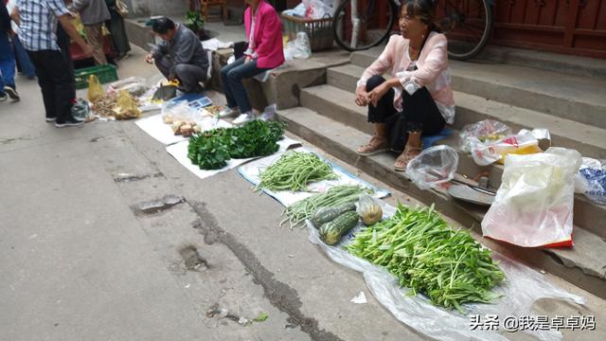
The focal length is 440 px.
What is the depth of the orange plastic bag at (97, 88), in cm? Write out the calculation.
Edges: (93, 74), (93, 102)
True size ~ 40.2 cm
Apparent size = 102 - 74 = 28 px
Distance = focal length * true size / apparent size = 440 * 40.2 / 28 = 631.7 cm
